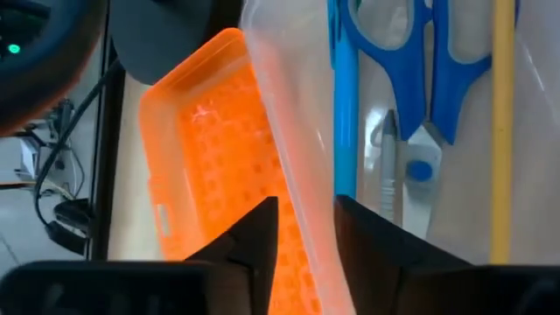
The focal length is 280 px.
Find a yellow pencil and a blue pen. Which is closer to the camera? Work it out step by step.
Yellow pencil: at (501, 131), depth ≈ 12.1 cm
Blue pen: at (345, 114), depth ≈ 15.6 cm
Depths: 12.1 < 15.6
Closer: yellow pencil
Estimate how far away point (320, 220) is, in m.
0.16
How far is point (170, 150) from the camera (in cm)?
25.0
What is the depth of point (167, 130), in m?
0.25
